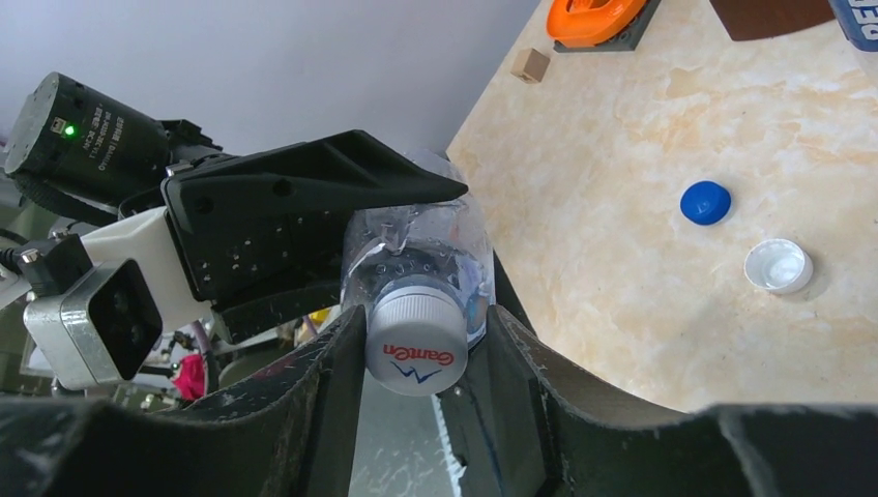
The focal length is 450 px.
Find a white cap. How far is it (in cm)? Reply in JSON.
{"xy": [780, 265], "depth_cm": 26.2}
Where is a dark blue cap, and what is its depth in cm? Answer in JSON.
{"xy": [704, 202], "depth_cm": 31.0}
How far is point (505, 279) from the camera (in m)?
0.494
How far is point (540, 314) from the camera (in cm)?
42.9
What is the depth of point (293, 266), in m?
0.234
